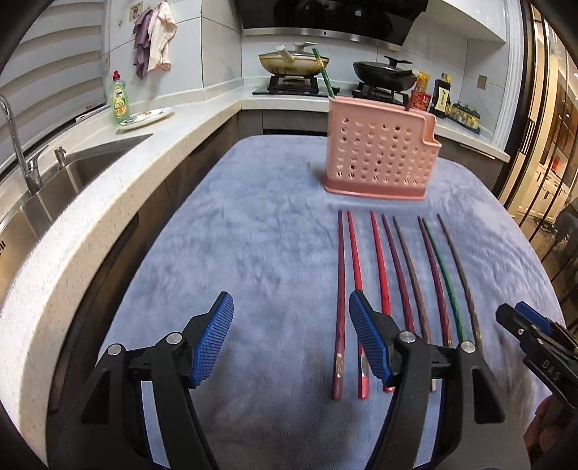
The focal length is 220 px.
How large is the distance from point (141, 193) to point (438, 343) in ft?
1.32

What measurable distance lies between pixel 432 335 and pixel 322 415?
0.421 feet

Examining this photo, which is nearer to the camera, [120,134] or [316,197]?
[316,197]

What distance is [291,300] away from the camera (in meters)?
0.20

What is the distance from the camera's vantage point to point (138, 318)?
0.18m

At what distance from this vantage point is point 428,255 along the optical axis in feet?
0.81

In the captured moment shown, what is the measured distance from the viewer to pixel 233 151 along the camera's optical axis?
47.1cm

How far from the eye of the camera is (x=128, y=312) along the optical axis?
180mm

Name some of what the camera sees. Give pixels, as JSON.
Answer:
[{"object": "sink", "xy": [90, 163]}]

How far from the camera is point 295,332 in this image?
18.2 cm

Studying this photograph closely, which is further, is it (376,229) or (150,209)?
(150,209)

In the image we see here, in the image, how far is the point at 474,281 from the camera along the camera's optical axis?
21.0 cm

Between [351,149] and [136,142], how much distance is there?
0.43 m

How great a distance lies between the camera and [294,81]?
857 millimetres

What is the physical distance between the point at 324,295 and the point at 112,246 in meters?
0.25

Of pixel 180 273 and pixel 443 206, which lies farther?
pixel 443 206

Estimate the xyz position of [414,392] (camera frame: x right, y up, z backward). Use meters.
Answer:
(0.037, -0.047, -0.045)

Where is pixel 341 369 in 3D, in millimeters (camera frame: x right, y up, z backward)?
(42, -110, -154)
